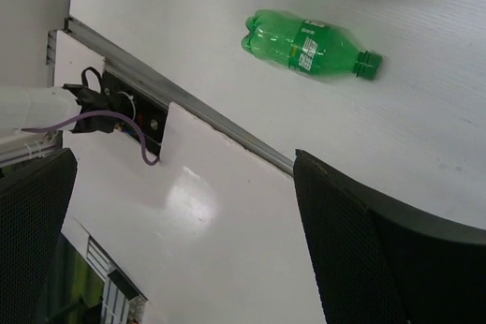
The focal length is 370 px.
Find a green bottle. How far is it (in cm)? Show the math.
Location: (315, 48)
Edges: (249, 30), (379, 66)
Span in pixels = sqrt((379 - 249)^2 + (66 - 30)^2) = 135 px
Actual span ≈ 15.4 cm
Depth = focal length * actual span / span in pixels = 370 * 15.4 / 135 = 42.2 cm
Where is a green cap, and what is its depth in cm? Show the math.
Location: (369, 62)
Edges: (362, 77), (372, 52)
Span in pixels = sqrt((372 - 362)^2 + (77 - 52)^2) = 27 px
Actual span ≈ 2.9 cm
Depth = focal length * actual span / span in pixels = 370 * 2.9 / 27 = 39.7 cm
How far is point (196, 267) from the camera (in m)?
0.706
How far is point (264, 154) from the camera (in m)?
0.552
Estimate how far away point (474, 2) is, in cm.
35.1
